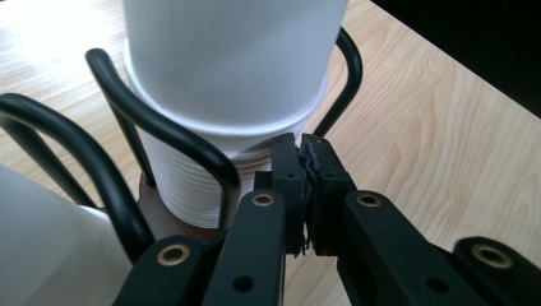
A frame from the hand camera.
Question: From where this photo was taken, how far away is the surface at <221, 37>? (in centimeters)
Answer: 7.0 centimeters

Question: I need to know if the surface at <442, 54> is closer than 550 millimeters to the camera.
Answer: yes

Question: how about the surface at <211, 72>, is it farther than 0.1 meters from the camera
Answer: no

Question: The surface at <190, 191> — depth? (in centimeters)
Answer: 13.0 centimeters

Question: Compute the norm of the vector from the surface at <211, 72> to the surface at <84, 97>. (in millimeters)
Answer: 194 millimeters

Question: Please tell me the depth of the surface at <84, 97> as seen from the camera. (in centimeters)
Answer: 21.8 centimeters

